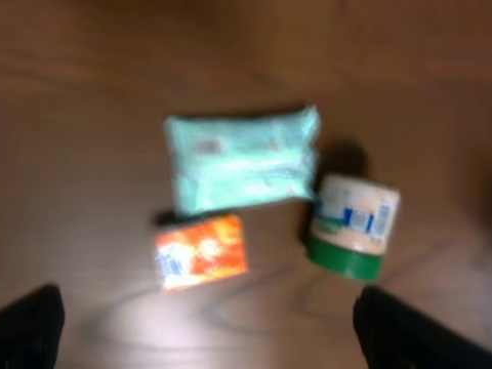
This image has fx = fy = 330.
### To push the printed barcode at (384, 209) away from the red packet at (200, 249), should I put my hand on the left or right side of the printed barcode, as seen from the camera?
left

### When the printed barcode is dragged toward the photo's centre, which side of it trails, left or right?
right

